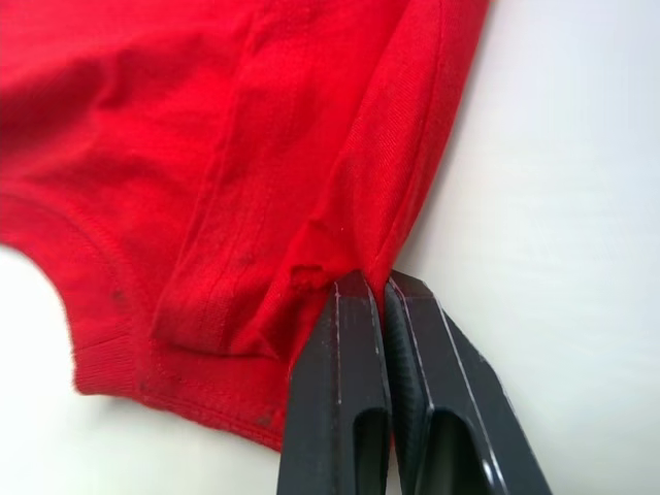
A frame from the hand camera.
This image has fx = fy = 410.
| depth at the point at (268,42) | 11.9 cm. |
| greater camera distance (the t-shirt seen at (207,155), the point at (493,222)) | The t-shirt seen at (207,155). |
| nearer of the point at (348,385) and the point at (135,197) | The point at (348,385). |
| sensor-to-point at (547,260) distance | 9.0 cm. |
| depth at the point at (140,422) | 10.9 cm. |
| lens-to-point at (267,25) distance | 11.9 cm. |
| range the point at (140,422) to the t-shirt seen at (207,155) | 7.9 cm. |
